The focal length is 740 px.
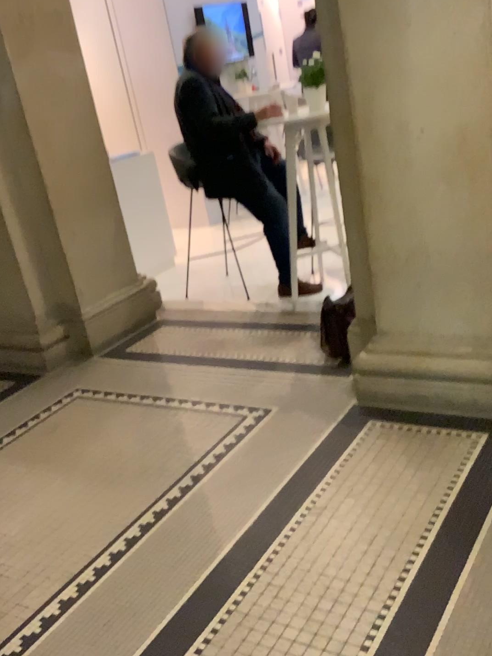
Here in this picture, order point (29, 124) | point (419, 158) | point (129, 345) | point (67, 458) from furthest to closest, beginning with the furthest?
point (129, 345) → point (29, 124) → point (67, 458) → point (419, 158)

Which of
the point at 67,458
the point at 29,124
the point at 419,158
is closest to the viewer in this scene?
the point at 419,158

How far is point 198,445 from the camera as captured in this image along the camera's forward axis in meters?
3.08

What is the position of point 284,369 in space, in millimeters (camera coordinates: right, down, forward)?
(194, 205, 3668)

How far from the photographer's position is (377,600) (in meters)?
2.05

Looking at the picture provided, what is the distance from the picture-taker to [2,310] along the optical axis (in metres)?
4.33

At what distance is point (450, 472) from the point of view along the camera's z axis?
2559 mm

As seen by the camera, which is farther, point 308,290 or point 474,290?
point 308,290

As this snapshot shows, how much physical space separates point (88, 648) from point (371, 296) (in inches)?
68.3

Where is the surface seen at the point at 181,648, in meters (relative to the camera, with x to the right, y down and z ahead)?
(-0.18, 0.88, 2.01)

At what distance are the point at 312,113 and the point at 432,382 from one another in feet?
5.96

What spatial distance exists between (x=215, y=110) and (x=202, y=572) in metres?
2.91

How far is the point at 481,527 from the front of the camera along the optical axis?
2.24 m

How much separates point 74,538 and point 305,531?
83 cm

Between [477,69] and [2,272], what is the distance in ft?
9.29

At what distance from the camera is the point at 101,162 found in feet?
14.5

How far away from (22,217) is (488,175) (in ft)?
8.51

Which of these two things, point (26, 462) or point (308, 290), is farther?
point (308, 290)

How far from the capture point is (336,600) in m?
2.08

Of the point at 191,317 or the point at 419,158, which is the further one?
the point at 191,317

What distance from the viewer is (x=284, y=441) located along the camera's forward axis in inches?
118

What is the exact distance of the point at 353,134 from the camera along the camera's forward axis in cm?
284

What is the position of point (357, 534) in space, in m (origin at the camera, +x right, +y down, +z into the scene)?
(0.36, 0.66, 2.34)
